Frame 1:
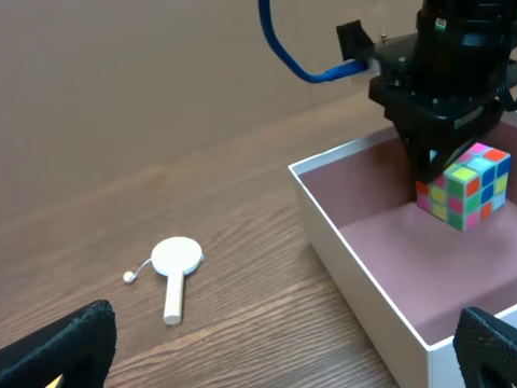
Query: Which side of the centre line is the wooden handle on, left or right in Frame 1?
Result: left
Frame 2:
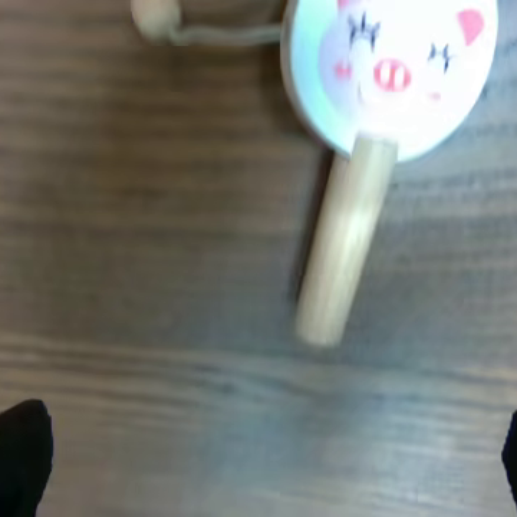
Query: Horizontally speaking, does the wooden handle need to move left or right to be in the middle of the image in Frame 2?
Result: left
